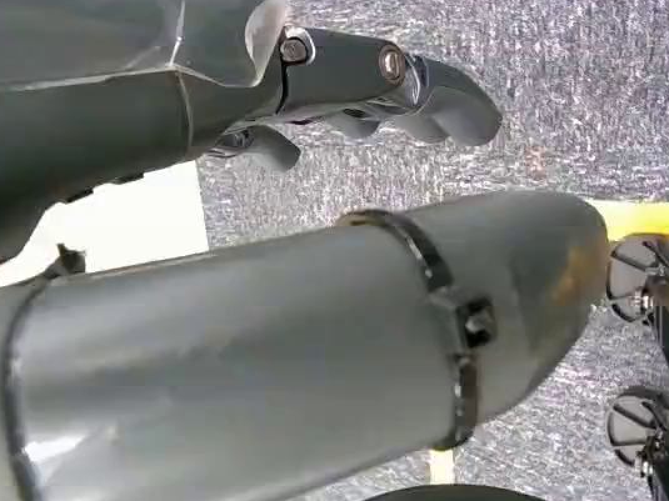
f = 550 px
The camera's distance to the spot at pixel column 343, row 190 is greater than its distance to the spot at pixel column 437, row 19 by 153 millimeters.
